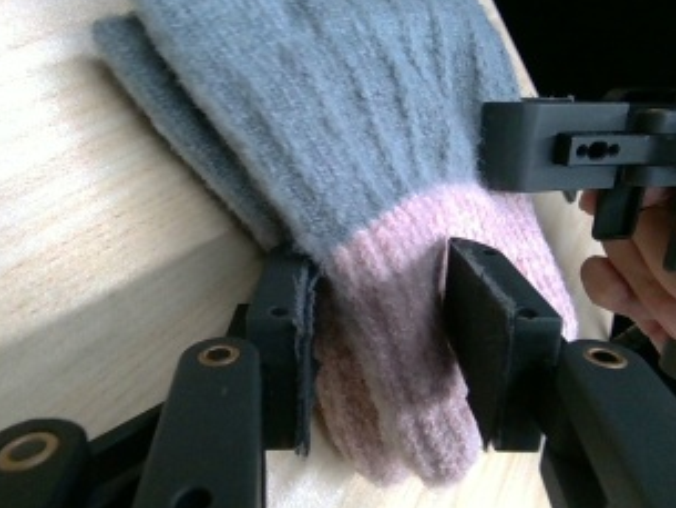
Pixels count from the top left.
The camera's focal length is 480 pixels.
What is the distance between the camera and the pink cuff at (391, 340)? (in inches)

3 inches

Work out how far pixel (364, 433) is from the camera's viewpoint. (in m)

0.09 metres

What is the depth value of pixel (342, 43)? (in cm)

10 centimetres

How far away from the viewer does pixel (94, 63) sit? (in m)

0.09 metres

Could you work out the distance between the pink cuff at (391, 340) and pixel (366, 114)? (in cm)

4 centimetres

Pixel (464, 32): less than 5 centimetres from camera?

No

